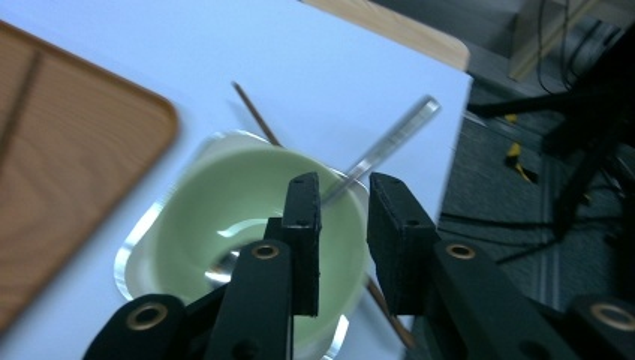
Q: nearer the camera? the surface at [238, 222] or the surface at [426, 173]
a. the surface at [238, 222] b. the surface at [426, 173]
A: a
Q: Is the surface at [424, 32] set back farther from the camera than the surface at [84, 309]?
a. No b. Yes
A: b
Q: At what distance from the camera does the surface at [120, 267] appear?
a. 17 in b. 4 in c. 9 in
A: c
